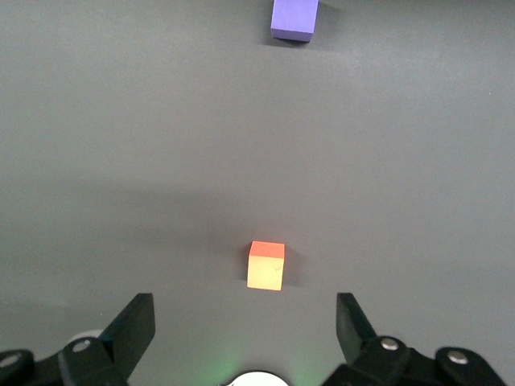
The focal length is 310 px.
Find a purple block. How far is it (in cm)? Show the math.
Position in the image: (294, 16)
Opposite edges: (272, 16), (315, 21)
Size in pixels = sqrt((315 - 272)**2 + (21 - 16)**2) = 43 px
True size ~ 6.1 cm
Depth = focal length * true size / size in pixels = 310 * 6.1 / 43 = 44.0 cm
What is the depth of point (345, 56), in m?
0.494
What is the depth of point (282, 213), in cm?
56.7
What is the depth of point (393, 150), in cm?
52.3
